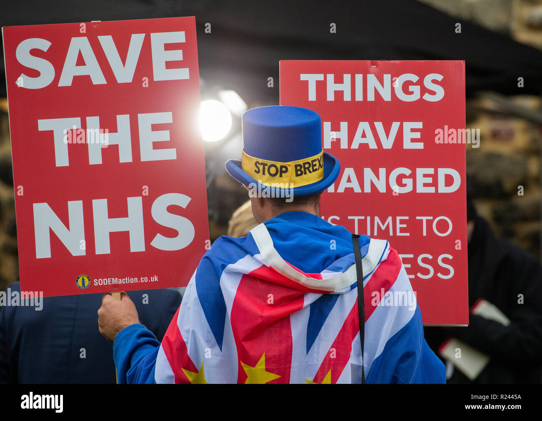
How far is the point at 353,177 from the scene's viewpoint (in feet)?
5.97

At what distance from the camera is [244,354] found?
1.34 m

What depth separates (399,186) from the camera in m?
1.81

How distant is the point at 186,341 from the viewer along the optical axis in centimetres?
136

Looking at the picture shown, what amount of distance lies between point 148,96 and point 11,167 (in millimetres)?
2867

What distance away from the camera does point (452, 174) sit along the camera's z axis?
1805 mm

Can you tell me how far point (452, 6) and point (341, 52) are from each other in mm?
2531

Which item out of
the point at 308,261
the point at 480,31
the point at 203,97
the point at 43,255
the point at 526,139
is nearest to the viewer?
the point at 308,261

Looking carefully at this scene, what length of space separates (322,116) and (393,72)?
0.93 ft

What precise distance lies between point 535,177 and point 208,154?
8.82 ft

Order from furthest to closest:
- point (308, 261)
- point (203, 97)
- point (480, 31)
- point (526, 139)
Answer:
point (526, 139) > point (203, 97) > point (480, 31) > point (308, 261)

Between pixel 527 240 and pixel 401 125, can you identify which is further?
pixel 527 240

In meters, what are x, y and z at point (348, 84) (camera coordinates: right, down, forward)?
(0.26, -0.42, 1.83)

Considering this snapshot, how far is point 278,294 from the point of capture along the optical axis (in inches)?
52.7

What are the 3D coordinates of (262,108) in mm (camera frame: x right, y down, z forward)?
(-27, -303, 1609)

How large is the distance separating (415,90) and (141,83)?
35.4 inches

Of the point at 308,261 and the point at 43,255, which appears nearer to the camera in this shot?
the point at 308,261

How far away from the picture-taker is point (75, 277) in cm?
170

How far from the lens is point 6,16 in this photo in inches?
70.9

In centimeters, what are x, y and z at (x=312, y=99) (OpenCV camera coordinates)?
(14, -37, 181)

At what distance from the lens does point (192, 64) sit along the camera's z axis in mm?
1726

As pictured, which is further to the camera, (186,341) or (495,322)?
(495,322)

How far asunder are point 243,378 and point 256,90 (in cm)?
117
